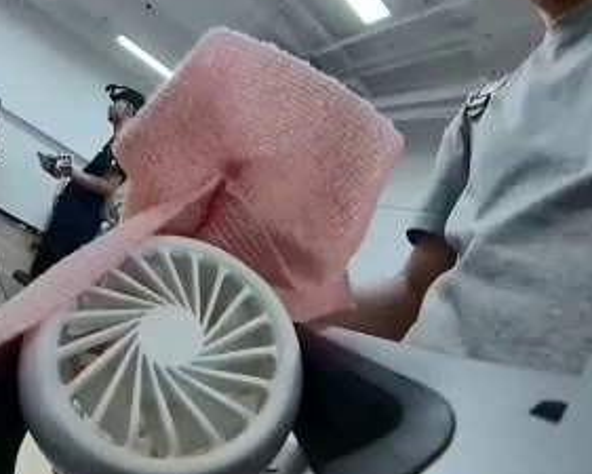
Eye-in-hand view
Would you say the pink cloth at (258, 165) or the point at (156, 57) is farther from the camera?
Answer:
the point at (156, 57)
Is the point at (137, 13) or the small white hand fan at (161, 354) the nearer one?
Answer:
the small white hand fan at (161, 354)
Give me the range from the camera to the point at (64, 100). Give it in feet. No need to be exact.
Answer:
about 11 ft
In the actual world, the point at (426, 28) is how far from the pink cloth at (258, 165)? Give it in feet. No need to be exact.
Answer:
about 10 ft
how far away is the point at (329, 32) from the camera in this shot
Give it in feet. No need to be exact.
Answer:
about 9 ft
camera to the point at (426, 28) distance pls
Give it in feet. No need to be exact.
Answer:
about 8 ft
Can you tell how far the point at (426, 49) is from the camera? Give it in feet. No need to be exact.
Answer:
about 8 ft
